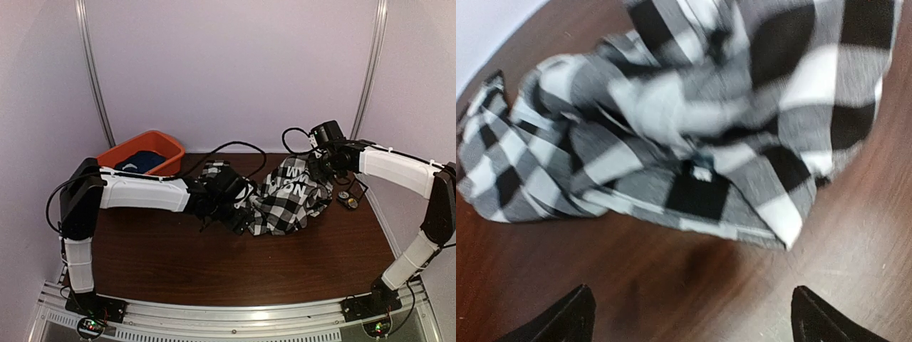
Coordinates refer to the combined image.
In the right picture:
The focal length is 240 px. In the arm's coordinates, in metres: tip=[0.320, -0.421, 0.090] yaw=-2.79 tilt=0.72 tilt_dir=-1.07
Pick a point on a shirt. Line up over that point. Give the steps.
Shirt: pixel (691, 107)
Going straight down, the gripper lands at: (705, 280)
Error right in the image ~ -0.001 m
Error up in the image ~ 0.091 m
Image right, in the arm's axes = (cos(yaw), sin(yaw)) = (cos(-2.79), sin(-2.79)) = (-0.939, -0.344)
Image up, in the arm's axes = (-sin(yaw), cos(yaw)) = (0.344, -0.939)
Move = error right * image right + error up * image up = -0.001 * (-0.939, -0.344) + 0.091 * (0.344, -0.939) = (0.032, -0.085) m
New position = tip + move = (0.320, -0.421) + (0.032, -0.085) = (0.352, -0.506) m
Length of the move = sqrt(0.032**2 + (-0.085)**2) = 0.091 m
Lined up to begin with (within 0.02 m)? 0.091 >= 0.02, so no
